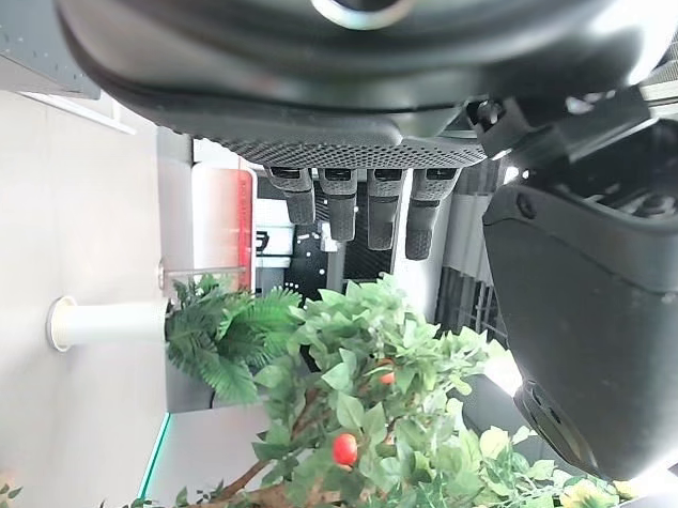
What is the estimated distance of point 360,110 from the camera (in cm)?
5.2

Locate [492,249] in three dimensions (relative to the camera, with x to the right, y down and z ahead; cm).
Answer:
(4.2, -0.1, 8.6)

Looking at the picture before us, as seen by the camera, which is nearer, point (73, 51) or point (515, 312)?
point (73, 51)

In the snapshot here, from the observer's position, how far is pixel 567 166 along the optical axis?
59 mm

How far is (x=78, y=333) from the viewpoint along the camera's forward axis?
143.5 centimetres

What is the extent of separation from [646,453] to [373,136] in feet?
0.300

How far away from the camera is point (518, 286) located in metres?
0.079

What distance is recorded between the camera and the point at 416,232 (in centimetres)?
17.3

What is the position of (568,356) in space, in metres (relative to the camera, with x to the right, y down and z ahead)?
(0.053, 0.024, 0.071)

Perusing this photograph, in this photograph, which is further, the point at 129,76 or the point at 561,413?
the point at 561,413

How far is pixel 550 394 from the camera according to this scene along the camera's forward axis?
8.1cm

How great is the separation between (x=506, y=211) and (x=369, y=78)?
47 mm

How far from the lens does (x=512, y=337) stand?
0.089 metres

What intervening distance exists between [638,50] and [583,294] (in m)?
0.042

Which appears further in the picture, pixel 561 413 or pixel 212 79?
pixel 561 413

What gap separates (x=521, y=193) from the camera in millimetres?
68

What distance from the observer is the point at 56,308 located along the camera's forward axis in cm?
145.6

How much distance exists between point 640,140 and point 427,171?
8.4 cm

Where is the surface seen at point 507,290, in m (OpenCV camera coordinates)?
(0.045, 0.010, 0.084)

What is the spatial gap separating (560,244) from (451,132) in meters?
0.032
